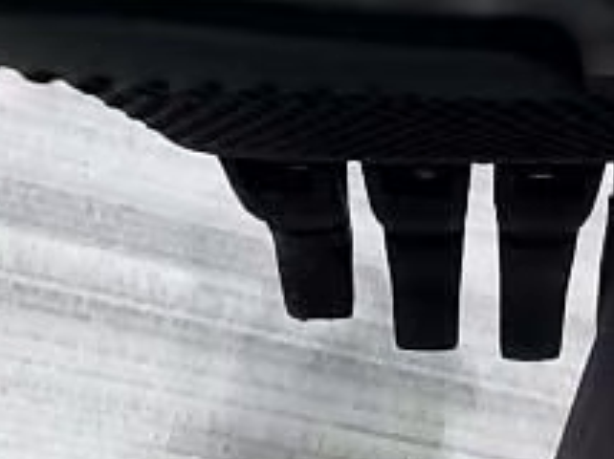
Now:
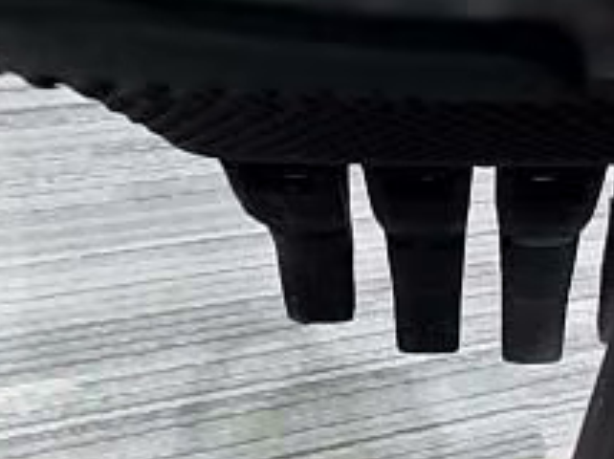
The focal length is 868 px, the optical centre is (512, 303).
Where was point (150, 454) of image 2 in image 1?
[227, 373]
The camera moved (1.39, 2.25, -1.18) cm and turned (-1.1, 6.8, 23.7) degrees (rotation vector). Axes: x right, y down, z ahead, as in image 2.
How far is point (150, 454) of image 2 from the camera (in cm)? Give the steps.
Match in image 1: (227, 373)
Lens distortion: small
With the camera's turn undone = (227, 373) rotated by (1.1, -6.8, -23.7) degrees = (164, 494)
Parallax in y = 494 − 454 = 40 px
Pixels from centre = 494 − 303 = 191 px
Depth = (focal length × move down − pixels from centre × move ahead) ÷ parallax = (868 × 2.25 − 191 × (-1.18)) ÷ 40 = (1953 − (-225.38)) ÷ 40 = 2178.38 ÷ 40 = 54.5 cm
